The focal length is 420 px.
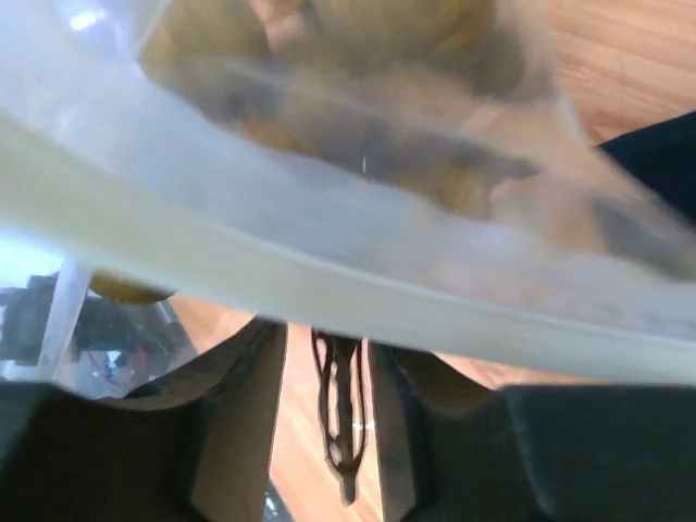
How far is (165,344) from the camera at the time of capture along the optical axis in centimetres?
48.0

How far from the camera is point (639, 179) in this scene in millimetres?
225

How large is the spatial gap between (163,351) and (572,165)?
44.0 cm

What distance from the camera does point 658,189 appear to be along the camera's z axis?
0.719 feet

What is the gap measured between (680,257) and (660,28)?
0.128 metres

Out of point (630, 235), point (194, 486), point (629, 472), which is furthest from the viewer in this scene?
point (630, 235)

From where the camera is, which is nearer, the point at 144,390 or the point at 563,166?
the point at 144,390

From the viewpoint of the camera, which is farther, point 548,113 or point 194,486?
point 548,113

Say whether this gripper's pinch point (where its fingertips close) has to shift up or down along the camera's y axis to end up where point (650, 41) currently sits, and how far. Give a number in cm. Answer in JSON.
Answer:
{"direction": "up", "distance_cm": 14.2}

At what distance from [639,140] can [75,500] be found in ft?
0.911

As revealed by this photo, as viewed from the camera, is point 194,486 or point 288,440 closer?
point 194,486

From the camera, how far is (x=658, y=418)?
32 millimetres

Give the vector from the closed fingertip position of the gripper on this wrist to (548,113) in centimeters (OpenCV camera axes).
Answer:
(13.7, -11.2, 12.0)

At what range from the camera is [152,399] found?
0.065 m

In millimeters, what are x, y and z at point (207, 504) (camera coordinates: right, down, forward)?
(-23, 41, 70)

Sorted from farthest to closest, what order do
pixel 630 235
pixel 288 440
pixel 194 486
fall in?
pixel 288 440 > pixel 630 235 > pixel 194 486

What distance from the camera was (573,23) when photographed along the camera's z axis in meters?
0.263

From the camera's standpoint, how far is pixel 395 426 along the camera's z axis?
0.077 m

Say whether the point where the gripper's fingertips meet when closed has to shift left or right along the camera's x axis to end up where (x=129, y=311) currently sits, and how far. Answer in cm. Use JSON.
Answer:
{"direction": "left", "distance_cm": 24.8}

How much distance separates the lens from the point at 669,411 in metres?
0.032

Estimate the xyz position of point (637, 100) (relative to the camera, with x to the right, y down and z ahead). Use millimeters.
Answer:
(165, -89, 236)

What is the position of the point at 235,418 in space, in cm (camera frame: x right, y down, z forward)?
(-2.1, 3.0, 7.9)

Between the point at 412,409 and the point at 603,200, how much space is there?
23.6 centimetres

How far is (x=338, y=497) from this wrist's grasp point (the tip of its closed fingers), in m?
0.231

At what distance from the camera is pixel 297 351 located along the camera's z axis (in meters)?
0.363

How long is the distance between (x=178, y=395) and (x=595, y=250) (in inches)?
9.82
